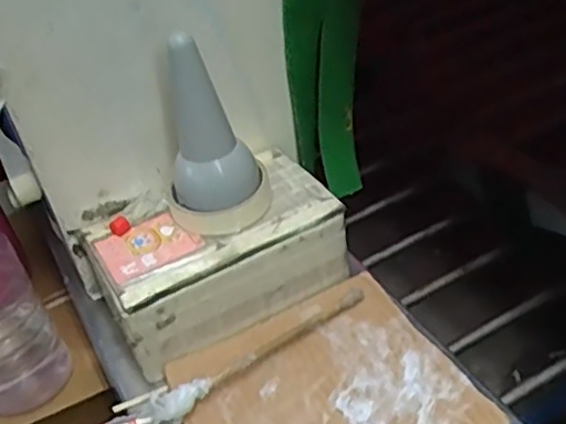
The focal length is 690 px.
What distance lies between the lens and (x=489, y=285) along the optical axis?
77.8cm

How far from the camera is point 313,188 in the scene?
585mm

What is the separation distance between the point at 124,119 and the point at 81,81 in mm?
55

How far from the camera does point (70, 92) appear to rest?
1.694 ft

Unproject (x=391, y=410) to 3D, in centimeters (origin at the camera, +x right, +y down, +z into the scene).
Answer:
(7.8, 14.2, 49.8)

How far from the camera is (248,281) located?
542 millimetres

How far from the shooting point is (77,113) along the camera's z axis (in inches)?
21.01

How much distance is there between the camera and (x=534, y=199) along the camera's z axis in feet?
2.12

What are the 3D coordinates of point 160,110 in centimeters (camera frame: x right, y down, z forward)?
(-10.1, -8.4, 57.2)

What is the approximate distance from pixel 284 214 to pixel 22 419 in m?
0.31

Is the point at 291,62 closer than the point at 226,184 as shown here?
No

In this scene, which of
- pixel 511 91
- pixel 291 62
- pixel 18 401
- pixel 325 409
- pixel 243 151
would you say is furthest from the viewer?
pixel 511 91

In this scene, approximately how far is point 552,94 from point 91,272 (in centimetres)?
55.6

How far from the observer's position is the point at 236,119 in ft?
2.09

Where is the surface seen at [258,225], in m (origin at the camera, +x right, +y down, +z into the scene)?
(-0.020, 0.011, 0.552)

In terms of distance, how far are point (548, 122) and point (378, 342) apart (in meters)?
0.42

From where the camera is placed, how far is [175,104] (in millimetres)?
544

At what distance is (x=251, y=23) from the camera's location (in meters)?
0.60

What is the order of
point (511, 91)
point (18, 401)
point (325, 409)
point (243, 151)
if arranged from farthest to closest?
point (511, 91), point (18, 401), point (243, 151), point (325, 409)

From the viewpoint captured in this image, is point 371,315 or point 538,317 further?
point 538,317

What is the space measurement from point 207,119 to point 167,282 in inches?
4.99

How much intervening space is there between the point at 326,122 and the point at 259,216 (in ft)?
0.51

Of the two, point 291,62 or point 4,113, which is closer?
point 4,113
